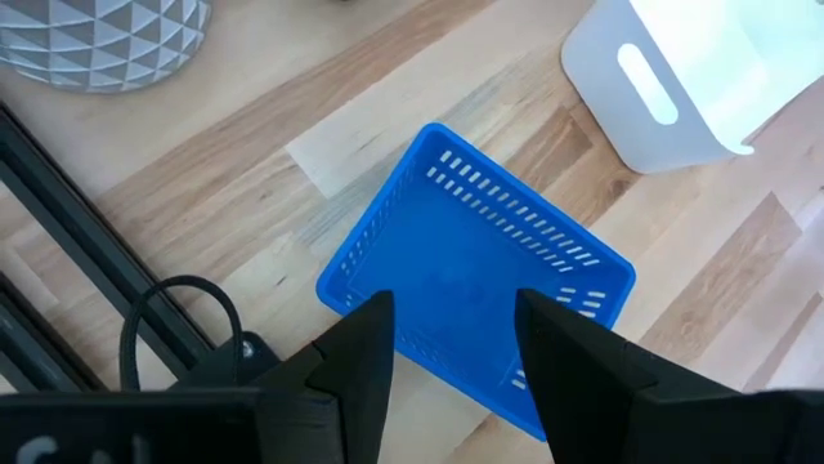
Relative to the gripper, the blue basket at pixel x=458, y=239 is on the right.
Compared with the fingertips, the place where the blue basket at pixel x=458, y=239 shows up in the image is higher.
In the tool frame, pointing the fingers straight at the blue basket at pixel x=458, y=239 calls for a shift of 2 cm right and 4 cm down.
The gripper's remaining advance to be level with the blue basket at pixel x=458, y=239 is 17 cm.
